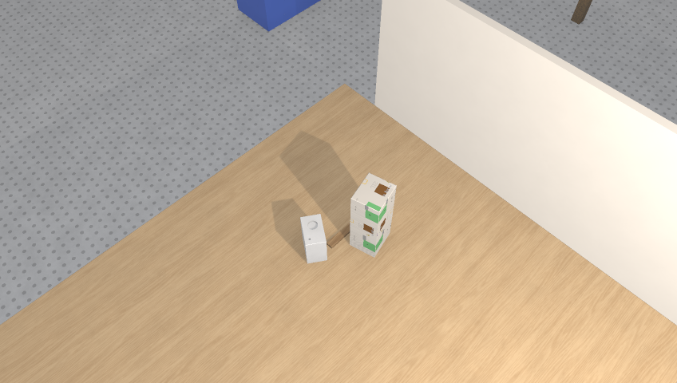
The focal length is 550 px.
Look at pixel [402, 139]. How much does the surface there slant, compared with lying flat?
0 degrees

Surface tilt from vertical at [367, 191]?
90 degrees

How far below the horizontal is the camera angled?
56 degrees

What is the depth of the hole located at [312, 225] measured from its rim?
0.005m

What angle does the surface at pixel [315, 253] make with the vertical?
0 degrees

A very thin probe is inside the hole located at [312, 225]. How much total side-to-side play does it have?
0.020m

